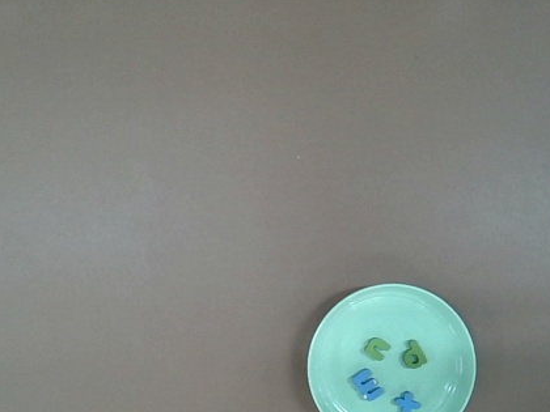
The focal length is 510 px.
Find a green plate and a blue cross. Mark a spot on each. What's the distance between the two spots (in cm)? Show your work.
Green plate: at (398, 314), depth: about 61.8 cm
Blue cross: at (403, 402), depth: about 61.5 cm
Difference across the image: about 10.7 cm
Depth difference = 61.8 - 61.5 = 0.3 cm
Distance = sqrt(difference across the image^2 + depth difference^2) = sqrt(10.7^2 + 0.3^2) = 10.7 cm
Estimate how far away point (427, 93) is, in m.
0.62
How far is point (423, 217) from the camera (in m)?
0.62
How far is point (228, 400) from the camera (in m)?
0.63
